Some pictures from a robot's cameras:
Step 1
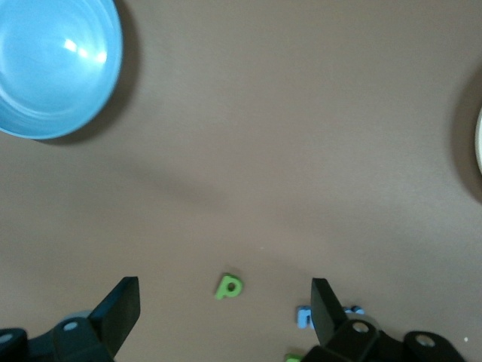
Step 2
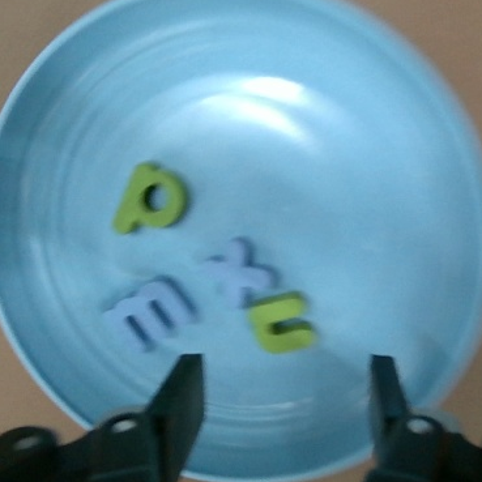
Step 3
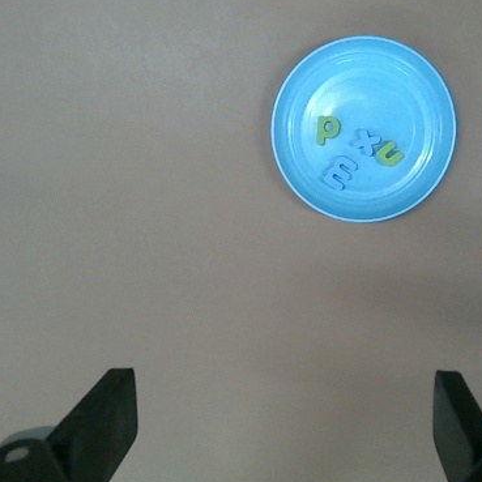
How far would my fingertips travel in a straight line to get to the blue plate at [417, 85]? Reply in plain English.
17.7 inches from the fingertips.
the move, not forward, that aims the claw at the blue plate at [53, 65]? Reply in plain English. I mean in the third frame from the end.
7.9 inches left and 7.0 inches up.
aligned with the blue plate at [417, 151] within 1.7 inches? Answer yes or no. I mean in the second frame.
No.
